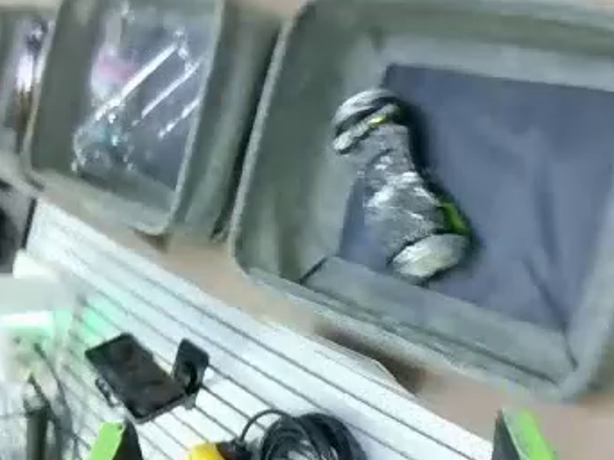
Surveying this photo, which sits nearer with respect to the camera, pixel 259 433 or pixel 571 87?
pixel 571 87

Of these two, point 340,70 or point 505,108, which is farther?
point 340,70

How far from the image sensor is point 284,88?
48.3 cm

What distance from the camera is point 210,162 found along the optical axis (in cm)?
54.8

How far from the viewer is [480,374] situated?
0.355 meters

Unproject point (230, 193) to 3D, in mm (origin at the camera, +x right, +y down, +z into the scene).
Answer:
(-69, -34, 590)

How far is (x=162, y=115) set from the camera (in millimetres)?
689

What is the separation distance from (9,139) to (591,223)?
85.7cm

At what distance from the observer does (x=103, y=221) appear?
0.740 meters

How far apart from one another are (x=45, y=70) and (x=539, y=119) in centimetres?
54.0

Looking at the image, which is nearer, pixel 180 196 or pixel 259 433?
pixel 180 196

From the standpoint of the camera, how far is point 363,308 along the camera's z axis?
0.485 metres

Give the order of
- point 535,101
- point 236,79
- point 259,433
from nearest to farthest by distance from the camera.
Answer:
point 535,101 < point 236,79 < point 259,433

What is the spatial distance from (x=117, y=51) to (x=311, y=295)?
0.450 m

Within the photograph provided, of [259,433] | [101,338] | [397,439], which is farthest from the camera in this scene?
[101,338]

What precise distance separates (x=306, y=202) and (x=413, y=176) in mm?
104

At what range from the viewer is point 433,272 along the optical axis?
0.437 m

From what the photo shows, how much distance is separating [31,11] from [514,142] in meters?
0.785

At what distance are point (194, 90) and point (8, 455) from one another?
873mm

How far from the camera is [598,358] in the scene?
0.315 m

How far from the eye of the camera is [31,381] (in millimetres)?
1008

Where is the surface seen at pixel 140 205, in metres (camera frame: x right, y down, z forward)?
(-0.160, -0.024, 0.618)

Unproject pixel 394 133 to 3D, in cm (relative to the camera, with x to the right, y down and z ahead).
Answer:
(6.1, -6.8, 45.5)
